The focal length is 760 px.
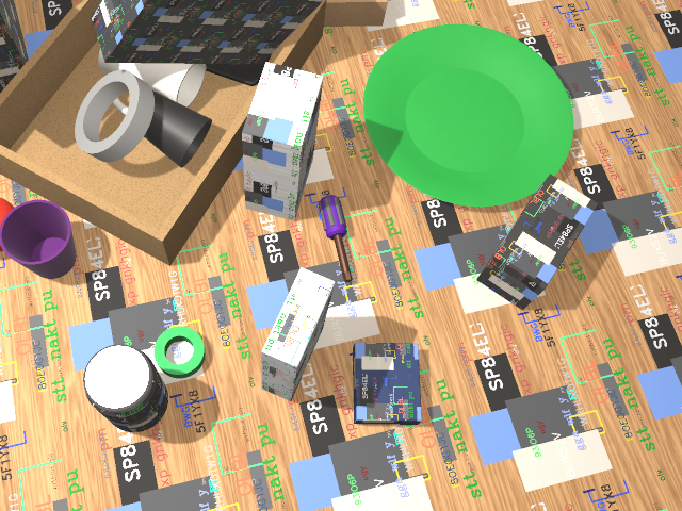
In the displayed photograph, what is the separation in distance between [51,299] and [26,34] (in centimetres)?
37.3

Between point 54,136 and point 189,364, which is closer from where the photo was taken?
point 189,364

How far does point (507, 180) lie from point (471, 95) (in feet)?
0.433

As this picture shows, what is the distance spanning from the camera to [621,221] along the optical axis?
0.957m

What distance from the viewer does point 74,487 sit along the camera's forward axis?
30.69 inches

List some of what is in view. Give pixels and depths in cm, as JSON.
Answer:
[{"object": "box", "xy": [295, 333], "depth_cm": 69.4}, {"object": "plate", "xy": [468, 115], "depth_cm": 98.9}]

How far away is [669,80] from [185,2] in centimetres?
66.0

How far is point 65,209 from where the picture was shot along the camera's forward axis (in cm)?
89.1

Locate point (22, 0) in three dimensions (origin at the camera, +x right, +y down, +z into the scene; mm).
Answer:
(-425, -341, 996)

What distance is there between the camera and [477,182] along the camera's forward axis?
3.111 ft

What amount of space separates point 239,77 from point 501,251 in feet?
1.316

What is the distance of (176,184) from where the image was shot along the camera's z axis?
0.915 meters

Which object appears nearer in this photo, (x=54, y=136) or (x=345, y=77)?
(x=54, y=136)

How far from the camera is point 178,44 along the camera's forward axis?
0.843 meters

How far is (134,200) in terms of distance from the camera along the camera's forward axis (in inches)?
35.50

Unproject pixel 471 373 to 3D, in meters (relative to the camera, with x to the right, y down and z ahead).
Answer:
(0.147, 0.133, 0.867)

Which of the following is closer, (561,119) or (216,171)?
(216,171)

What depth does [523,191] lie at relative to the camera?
93.5cm
